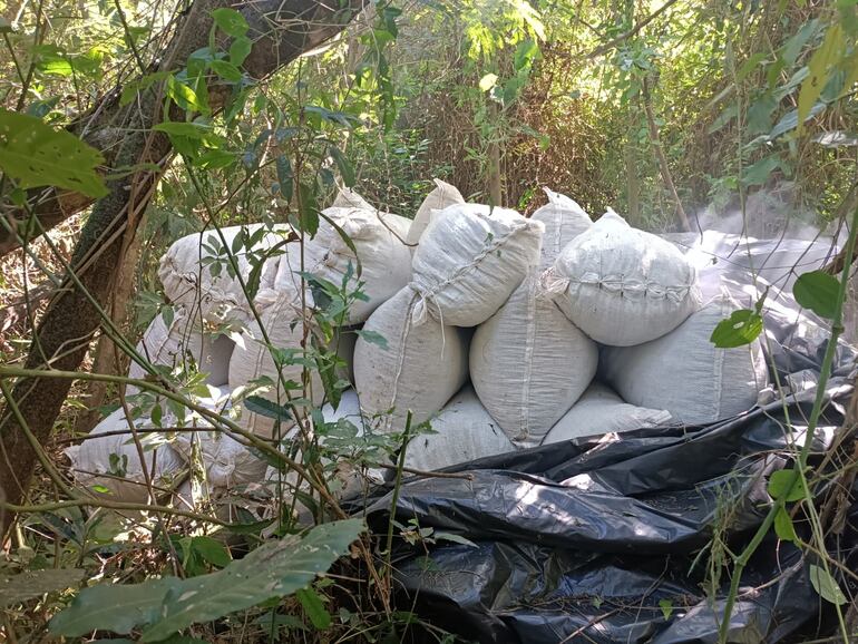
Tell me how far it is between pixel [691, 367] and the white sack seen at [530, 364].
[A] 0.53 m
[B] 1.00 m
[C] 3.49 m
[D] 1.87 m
A

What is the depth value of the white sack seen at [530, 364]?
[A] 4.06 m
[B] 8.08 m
A

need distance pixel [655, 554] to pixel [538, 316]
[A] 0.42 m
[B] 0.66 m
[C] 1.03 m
C

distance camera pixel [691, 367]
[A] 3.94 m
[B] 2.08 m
A

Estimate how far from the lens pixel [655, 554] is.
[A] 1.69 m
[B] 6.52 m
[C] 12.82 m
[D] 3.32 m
D

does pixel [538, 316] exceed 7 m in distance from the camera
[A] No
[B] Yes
A

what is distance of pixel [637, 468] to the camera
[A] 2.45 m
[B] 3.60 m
B

